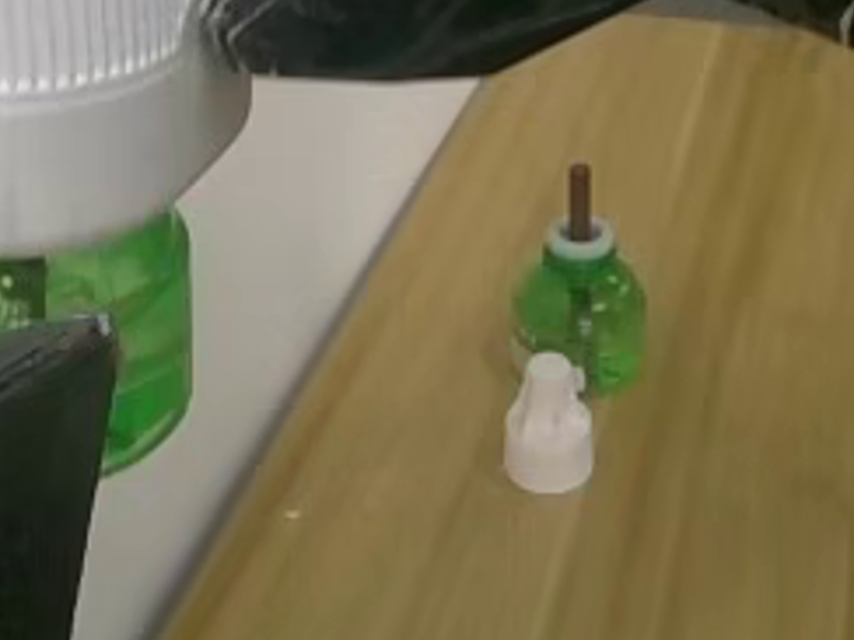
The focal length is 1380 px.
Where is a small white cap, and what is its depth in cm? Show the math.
Location: (551, 431)
Edges: (549, 354), (549, 494)
Size in the image = 494 - 354 = 140 px
Actual size: about 4.2 cm
Depth = focal length * actual size / size in the image = 1380 * 4.2 / 140 = 41.4 cm
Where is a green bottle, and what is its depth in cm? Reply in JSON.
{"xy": [145, 340], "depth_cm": 16.6}
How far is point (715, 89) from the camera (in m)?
0.61
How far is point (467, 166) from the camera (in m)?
0.56
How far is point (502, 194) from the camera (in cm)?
54.3
